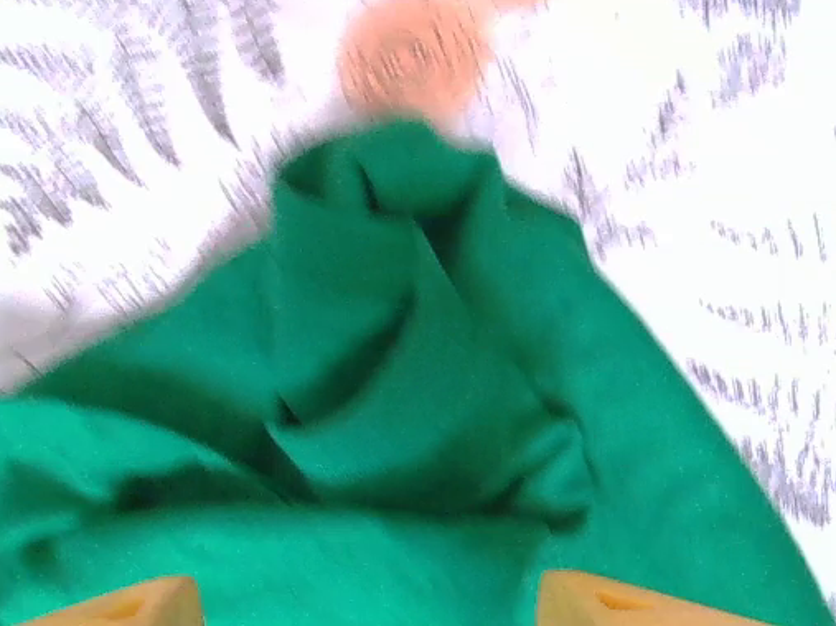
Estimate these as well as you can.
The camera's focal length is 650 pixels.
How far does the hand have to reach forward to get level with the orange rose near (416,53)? 13 centimetres
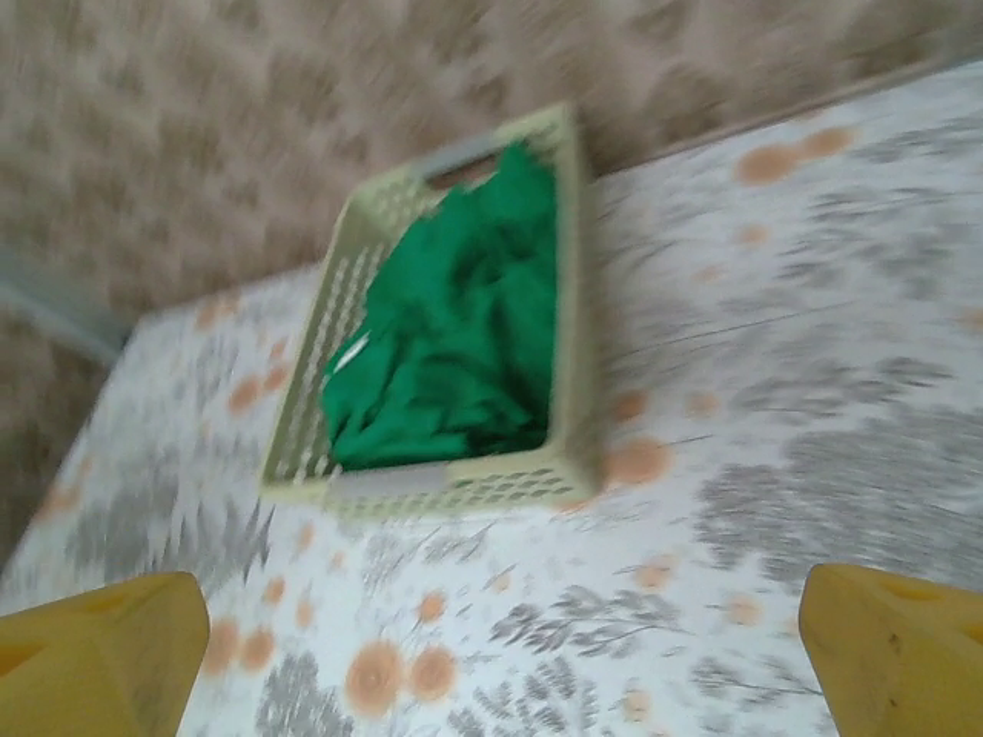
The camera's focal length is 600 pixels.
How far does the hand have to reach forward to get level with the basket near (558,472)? 19 centimetres
